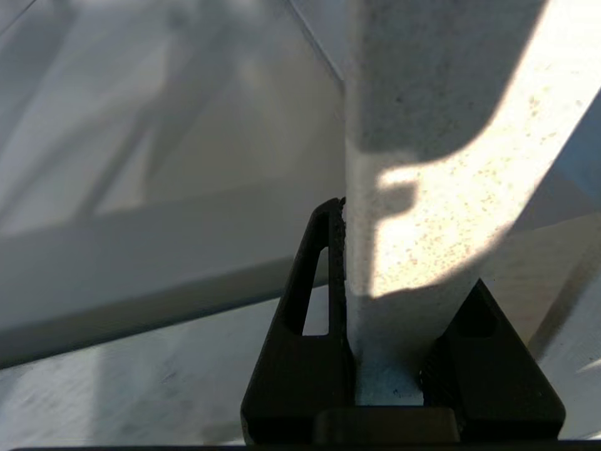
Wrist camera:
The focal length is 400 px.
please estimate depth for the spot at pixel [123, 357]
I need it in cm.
12.1

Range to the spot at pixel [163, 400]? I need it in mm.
112

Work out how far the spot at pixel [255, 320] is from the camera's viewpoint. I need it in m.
0.124

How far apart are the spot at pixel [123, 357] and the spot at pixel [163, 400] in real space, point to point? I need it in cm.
1.9

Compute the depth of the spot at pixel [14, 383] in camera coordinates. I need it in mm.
119

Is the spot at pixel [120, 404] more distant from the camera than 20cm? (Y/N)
N

